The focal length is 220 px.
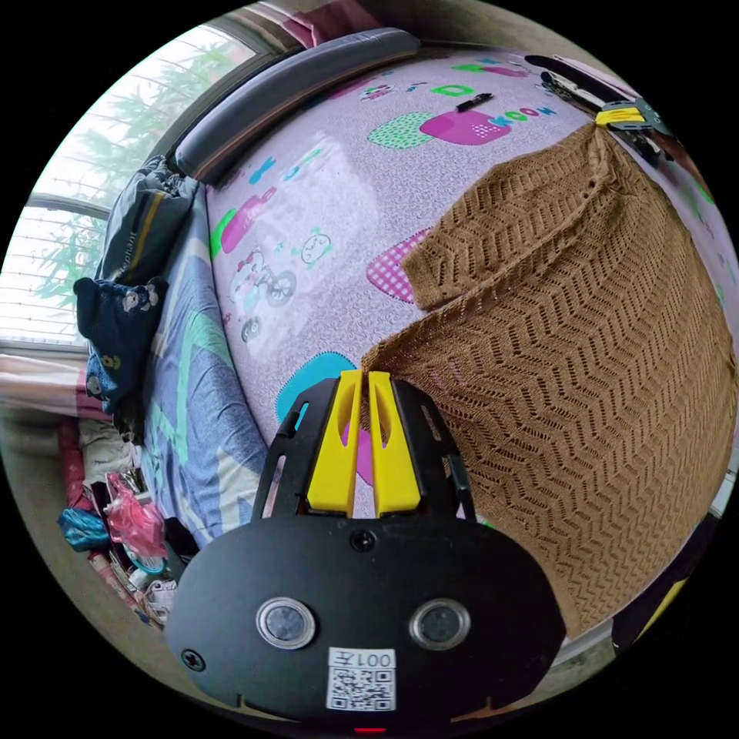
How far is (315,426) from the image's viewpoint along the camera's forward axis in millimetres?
85

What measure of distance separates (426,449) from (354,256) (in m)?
0.203

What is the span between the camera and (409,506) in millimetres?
62

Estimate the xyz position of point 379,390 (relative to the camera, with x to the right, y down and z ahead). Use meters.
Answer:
(0.003, 0.008, 0.111)

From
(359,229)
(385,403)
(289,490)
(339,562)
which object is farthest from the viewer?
(359,229)

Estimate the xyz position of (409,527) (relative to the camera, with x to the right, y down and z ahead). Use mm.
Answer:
(10, 40, 48)

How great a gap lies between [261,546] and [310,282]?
0.245 m

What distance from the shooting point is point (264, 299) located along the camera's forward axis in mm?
262

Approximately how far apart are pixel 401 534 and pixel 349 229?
0.871 feet

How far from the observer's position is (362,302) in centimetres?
20.3

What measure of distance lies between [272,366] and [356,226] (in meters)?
0.191

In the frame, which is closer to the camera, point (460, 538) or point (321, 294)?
point (460, 538)

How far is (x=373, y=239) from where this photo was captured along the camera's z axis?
0.648 feet

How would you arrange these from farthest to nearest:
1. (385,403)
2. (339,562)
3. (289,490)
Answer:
(385,403) → (289,490) → (339,562)

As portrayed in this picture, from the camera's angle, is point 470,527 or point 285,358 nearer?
point 470,527

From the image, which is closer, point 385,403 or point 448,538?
point 448,538

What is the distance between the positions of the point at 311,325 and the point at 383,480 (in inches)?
7.68

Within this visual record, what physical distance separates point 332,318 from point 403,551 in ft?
0.676

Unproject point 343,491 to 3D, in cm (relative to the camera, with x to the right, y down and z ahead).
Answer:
(-1.0, 3.8, 6.4)

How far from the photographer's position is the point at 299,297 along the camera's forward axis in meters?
0.235

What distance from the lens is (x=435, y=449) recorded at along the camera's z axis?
0.258 feet

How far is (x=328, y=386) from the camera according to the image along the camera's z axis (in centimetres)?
10.7

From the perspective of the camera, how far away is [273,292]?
0.255 m
